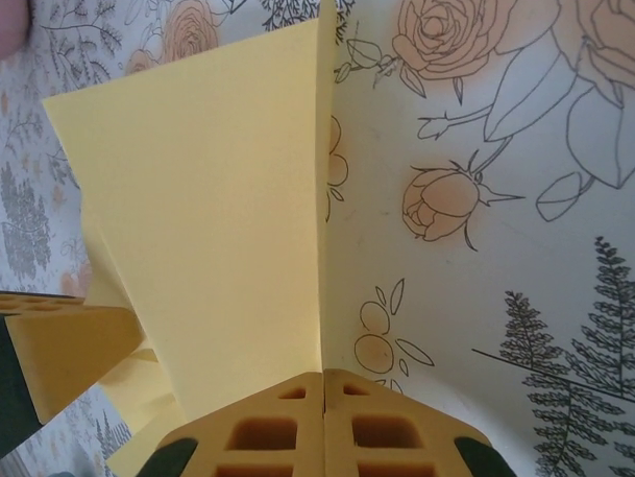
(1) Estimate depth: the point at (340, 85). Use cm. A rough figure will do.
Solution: Approx. 11 cm.
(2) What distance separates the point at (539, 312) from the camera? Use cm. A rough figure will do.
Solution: Approx. 8 cm.
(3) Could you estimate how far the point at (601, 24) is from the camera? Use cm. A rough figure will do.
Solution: Approx. 7 cm.
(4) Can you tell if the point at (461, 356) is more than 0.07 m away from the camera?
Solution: Yes.
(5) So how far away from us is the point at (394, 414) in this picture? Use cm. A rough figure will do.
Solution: Approx. 7 cm.
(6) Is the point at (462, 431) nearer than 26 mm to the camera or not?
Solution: No.
